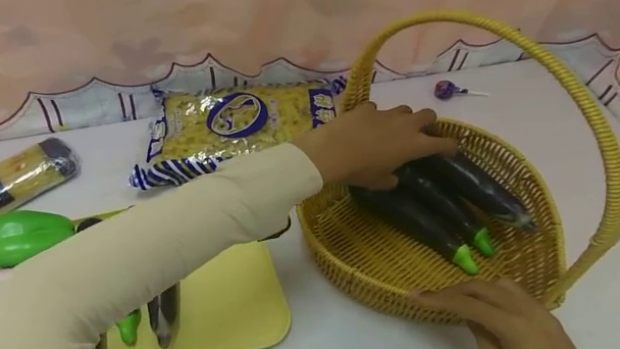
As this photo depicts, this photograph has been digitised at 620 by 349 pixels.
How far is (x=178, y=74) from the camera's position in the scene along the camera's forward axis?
642mm

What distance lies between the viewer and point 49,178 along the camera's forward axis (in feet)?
1.882

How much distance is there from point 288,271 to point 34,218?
28.9cm

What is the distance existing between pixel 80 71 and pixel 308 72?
1.005 ft

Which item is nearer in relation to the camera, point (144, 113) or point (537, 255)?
point (537, 255)

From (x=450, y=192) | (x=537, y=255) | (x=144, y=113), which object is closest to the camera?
(x=537, y=255)

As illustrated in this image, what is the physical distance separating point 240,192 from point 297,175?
46mm

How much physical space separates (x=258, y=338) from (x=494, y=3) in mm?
545

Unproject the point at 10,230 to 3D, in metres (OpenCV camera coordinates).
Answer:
(-0.311, 0.064, 0.467)

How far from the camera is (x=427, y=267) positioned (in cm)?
54.7

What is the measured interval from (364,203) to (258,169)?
27.5 centimetres

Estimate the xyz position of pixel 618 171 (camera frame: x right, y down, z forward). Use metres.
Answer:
(0.188, 0.000, 0.333)

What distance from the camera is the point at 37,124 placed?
2.084 ft

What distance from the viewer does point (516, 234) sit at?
0.566 meters

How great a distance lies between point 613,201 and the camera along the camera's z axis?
34.2 centimetres

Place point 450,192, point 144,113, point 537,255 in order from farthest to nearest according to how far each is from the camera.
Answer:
point 144,113, point 450,192, point 537,255

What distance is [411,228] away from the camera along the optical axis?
1.859 ft

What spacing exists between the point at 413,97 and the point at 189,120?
31.4 centimetres

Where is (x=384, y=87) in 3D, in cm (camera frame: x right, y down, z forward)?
(10.4, -13.6, 73.5)

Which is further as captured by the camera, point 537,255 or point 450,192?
point 450,192

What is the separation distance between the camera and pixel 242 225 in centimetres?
32.8

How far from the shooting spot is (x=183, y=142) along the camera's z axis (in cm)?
60.4
